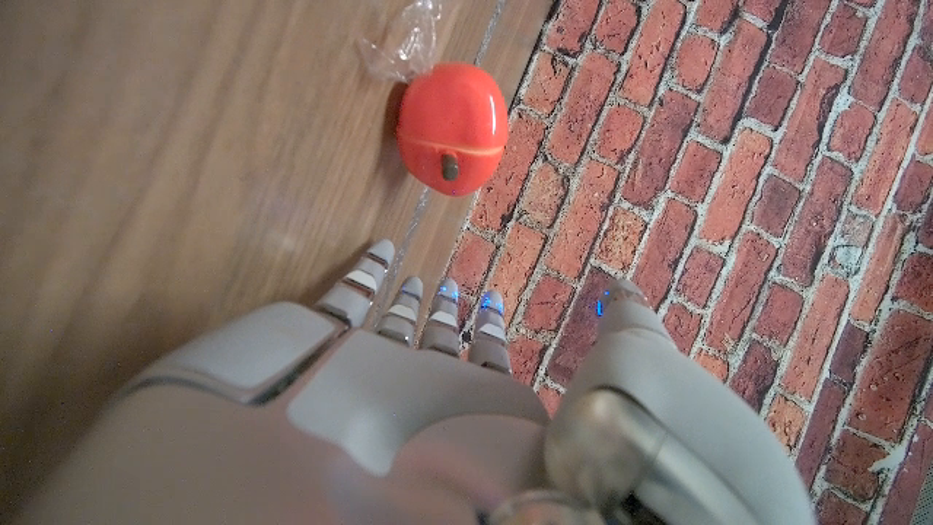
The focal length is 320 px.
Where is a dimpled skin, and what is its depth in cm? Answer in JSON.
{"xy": [452, 115], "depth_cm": 14.8}
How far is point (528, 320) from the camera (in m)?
0.520
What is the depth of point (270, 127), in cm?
9.4
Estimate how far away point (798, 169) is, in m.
0.522
